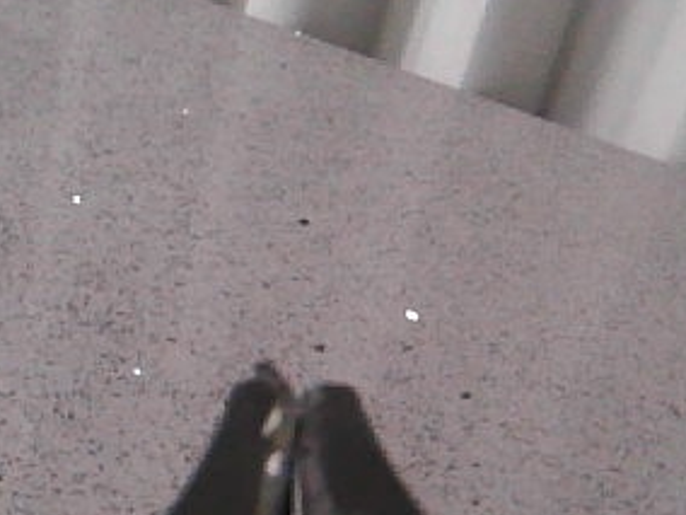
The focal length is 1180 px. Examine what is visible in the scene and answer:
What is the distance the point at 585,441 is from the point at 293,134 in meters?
0.231

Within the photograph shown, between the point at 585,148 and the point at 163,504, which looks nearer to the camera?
the point at 163,504

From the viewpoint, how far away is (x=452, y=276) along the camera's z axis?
0.538 meters

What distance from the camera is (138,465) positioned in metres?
0.395

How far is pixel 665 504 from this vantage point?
17.55 inches

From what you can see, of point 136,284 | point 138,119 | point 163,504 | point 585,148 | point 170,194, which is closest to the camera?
point 163,504

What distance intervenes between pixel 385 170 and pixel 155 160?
121 mm

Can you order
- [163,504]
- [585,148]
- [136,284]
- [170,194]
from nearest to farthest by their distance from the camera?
1. [163,504]
2. [136,284]
3. [170,194]
4. [585,148]

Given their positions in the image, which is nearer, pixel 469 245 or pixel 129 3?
pixel 469 245

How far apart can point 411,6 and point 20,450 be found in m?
0.434

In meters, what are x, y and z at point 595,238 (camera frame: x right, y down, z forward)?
(0.126, -0.010, 0.600)

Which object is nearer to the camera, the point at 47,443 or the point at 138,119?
the point at 47,443

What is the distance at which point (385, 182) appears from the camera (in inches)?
23.44

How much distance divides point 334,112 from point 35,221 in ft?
0.683

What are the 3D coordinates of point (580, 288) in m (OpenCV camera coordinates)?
(0.110, 0.014, 0.554)

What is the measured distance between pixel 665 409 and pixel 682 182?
223mm

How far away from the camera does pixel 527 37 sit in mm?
708

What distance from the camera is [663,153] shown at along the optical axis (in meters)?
0.704

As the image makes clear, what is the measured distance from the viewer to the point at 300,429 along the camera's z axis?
0.338ft

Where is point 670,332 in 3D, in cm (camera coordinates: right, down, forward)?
(14.6, 3.3, 54.3)

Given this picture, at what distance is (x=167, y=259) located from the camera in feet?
1.621

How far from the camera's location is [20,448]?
15.27 inches

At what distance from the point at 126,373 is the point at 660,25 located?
1.320 ft
